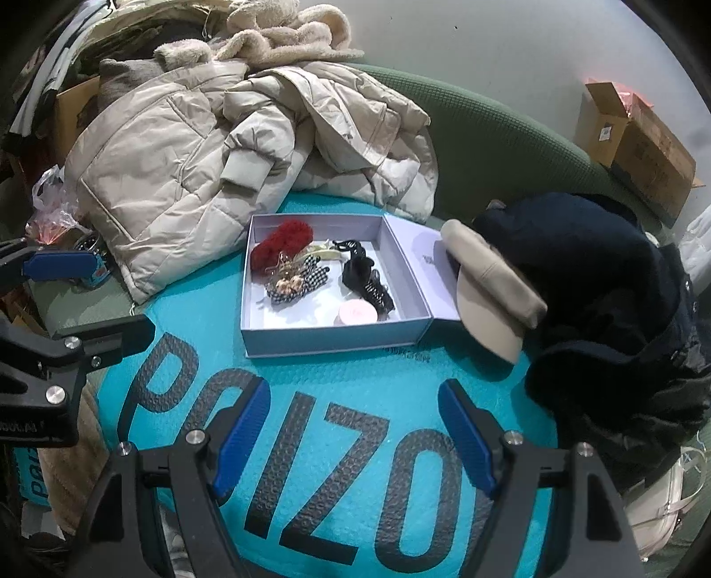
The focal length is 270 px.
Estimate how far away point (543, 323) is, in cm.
38.9
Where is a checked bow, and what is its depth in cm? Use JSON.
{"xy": [297, 278], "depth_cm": 35.5}
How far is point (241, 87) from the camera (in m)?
0.344
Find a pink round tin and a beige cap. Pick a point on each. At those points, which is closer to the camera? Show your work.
Pink round tin: at (357, 313), depth ≈ 35.7 cm
Beige cap: at (489, 284), depth ≈ 32.2 cm
Comparison: 32.2 < 35.7
Answer: beige cap
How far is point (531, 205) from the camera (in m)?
0.417
